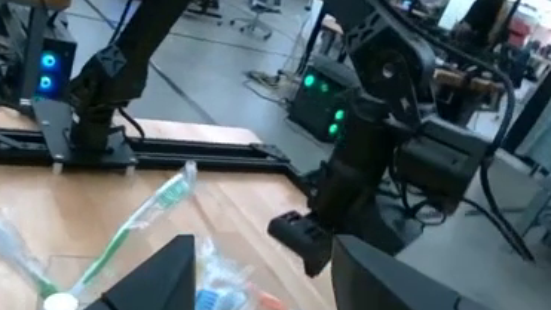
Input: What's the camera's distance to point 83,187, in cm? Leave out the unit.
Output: 62
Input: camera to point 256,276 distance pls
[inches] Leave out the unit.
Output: 23
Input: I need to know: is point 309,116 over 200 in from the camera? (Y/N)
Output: N
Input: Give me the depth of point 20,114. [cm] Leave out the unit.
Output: 73
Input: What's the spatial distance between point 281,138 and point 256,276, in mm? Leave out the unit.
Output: 3091
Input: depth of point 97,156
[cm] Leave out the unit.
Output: 67
